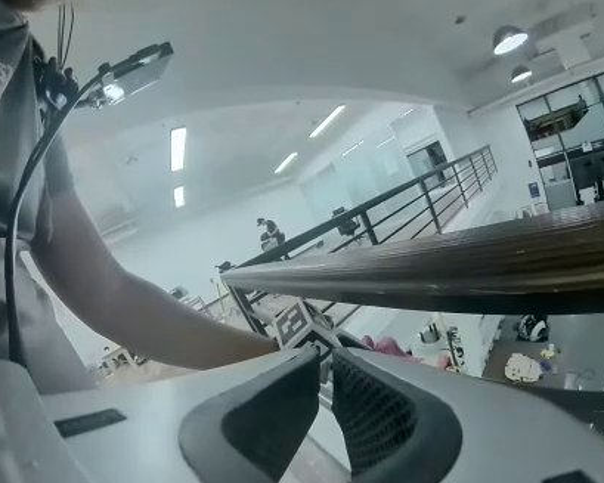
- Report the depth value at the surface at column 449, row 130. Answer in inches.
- ~153.0in
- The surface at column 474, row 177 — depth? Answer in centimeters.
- ~421.6cm
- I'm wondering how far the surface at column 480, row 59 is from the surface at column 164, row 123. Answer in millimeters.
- ~7611mm
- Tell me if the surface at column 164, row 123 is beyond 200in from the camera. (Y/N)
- N
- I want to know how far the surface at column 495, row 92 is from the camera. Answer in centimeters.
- ~430.5cm
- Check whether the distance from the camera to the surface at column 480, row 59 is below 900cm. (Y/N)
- Y
